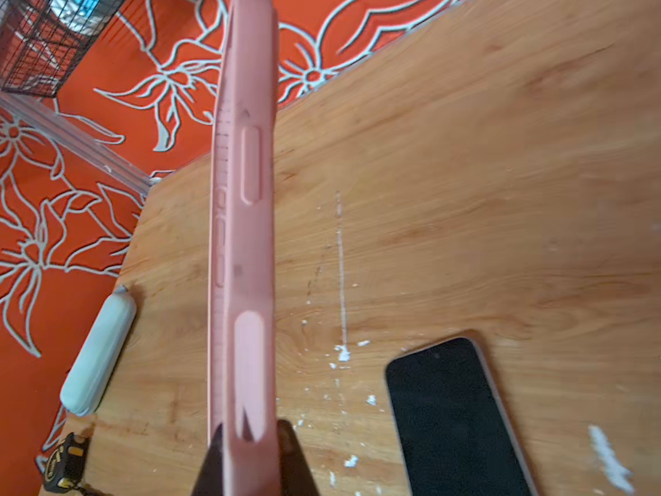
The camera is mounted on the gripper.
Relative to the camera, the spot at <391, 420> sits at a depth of 12.1 inches.
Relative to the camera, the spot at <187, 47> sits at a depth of 21.8 inches.
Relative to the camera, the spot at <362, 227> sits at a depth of 15.8 inches.
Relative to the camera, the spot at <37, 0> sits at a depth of 17.9 inches.
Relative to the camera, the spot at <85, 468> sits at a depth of 20.4 inches.
